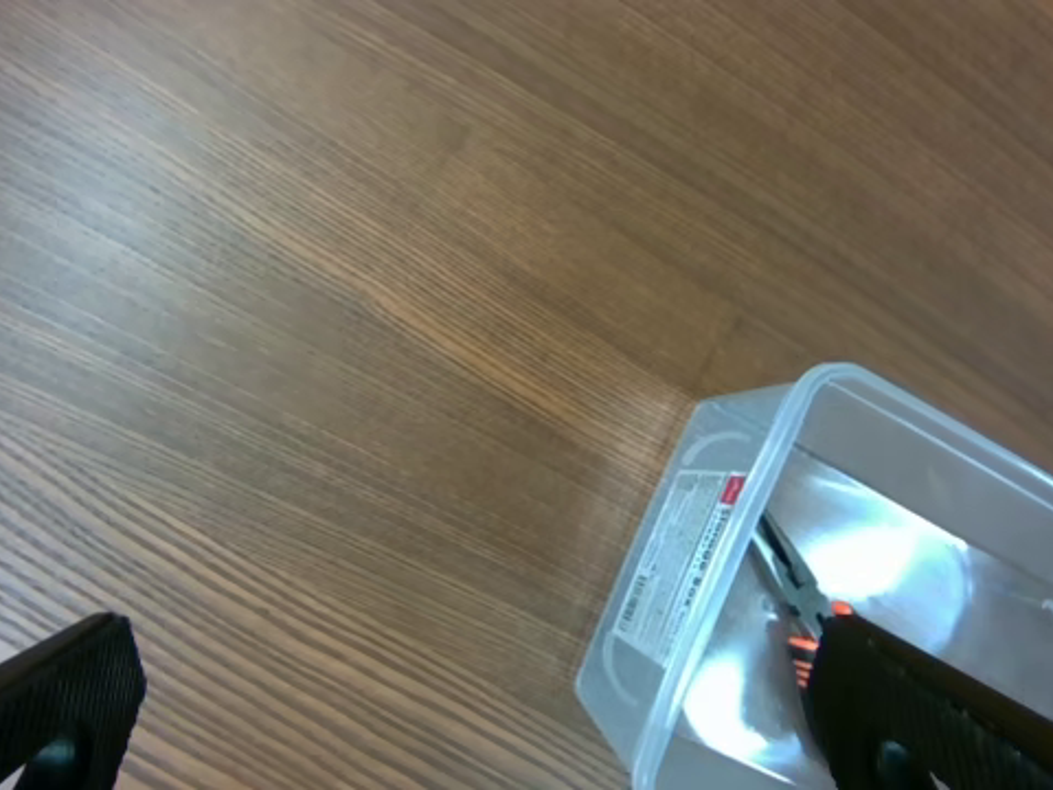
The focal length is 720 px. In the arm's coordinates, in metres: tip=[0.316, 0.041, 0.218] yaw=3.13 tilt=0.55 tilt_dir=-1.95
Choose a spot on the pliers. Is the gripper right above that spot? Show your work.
Pliers: at (793, 591)
Spot straight below the gripper: (367, 496)
Offset right in the picture ≈ 0.214 m
Offset up in the picture ≈ -0.049 m
Picture right, in the arm's axes = (cos(yaw), sin(yaw)) = (cos(3.13), sin(3.13)) = (-1.000, 0.012)
Picture up, in the arm's axes = (-sin(yaw), cos(yaw)) = (-0.012, -1.000)
Move = offset right × picture right + offset up × picture up = 0.214 × (-1.000, 0.012) + (-0.049) × (-0.012, -1.000) = (-0.213, 0.052) m
New position = tip + move = (0.316, 0.041) + (-0.213, 0.052) = (0.103, 0.093) m
Distance to move = √((-0.213)² + 0.052²) = 0.219 m
Lined up (within 0.02 m)? 0.219 ≥ 0.02, so no
